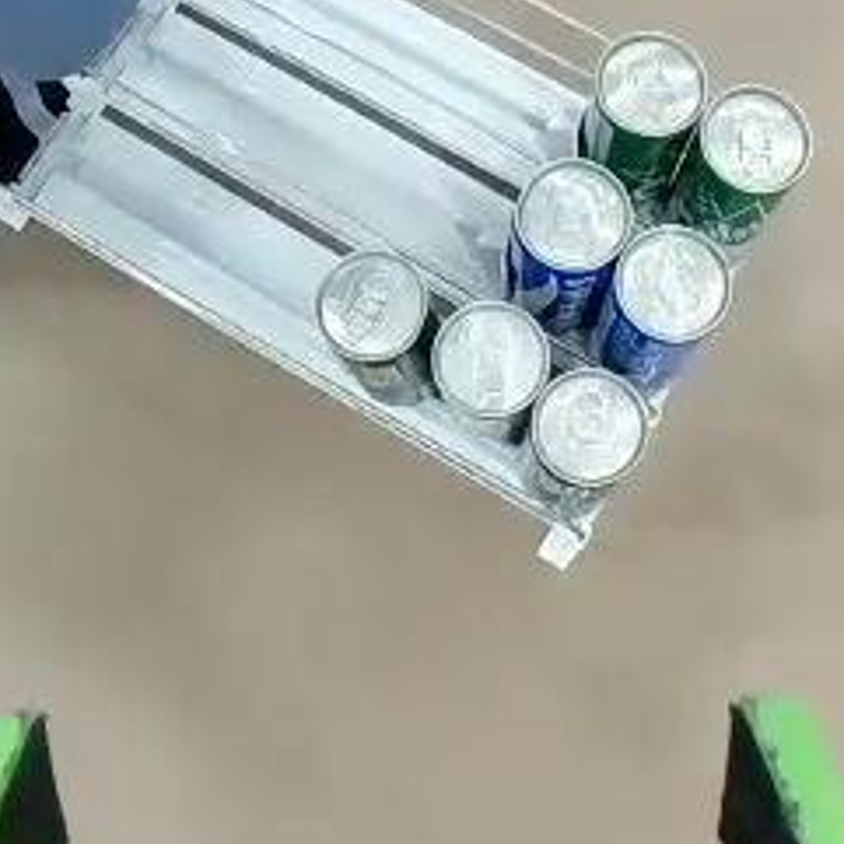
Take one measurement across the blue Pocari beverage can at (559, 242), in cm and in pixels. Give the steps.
Actual size ~ 4.7 cm
Edges: (512, 224), (613, 263)
Apparent size = sqrt((613 - 512)**2 + (263 - 224)**2) = 108 px
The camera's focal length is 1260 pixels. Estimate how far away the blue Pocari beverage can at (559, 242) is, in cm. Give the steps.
Depth = focal length * actual size / apparent size = 1260 * 4.7 / 108 = 54.8 cm
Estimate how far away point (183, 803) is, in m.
0.64
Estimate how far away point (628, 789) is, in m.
0.63
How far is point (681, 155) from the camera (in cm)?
57.9
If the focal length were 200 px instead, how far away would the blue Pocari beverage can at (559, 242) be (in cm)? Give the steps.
Depth = focal length * actual size / apparent size = 200 * 4.7 / 108 = 8.7 cm
